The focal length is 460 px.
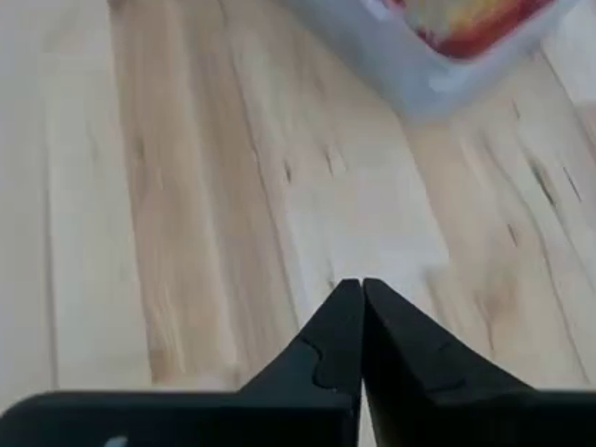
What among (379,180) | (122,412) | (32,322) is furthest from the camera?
(379,180)

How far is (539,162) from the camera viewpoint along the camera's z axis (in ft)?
1.002

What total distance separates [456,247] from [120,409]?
26.5 centimetres

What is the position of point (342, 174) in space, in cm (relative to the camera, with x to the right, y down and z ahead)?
(2.8, -3.0, 28.8)

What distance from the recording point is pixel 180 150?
28.5 cm

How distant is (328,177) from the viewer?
0.939ft

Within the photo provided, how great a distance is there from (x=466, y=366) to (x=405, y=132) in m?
0.259

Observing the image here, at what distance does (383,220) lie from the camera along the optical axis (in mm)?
278

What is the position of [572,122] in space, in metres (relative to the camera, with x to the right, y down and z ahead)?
(0.197, -0.073, 0.321)

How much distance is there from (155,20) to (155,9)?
11 millimetres

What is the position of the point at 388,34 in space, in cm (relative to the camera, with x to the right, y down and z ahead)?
(5.2, -10.9, 26.3)

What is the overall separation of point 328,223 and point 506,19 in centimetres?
16.2

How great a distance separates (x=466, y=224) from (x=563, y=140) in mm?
105

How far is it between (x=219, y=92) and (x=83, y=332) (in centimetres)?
16.6

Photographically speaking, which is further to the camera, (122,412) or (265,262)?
(265,262)

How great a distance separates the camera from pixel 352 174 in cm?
28.9

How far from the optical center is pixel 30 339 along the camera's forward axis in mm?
237

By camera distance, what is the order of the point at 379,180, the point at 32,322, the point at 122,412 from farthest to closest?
the point at 379,180
the point at 32,322
the point at 122,412

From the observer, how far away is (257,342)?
0.245 metres

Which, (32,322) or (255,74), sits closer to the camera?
(32,322)

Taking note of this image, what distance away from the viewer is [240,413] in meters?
0.034

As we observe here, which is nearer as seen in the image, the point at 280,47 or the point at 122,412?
the point at 122,412

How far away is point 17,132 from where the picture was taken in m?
0.280
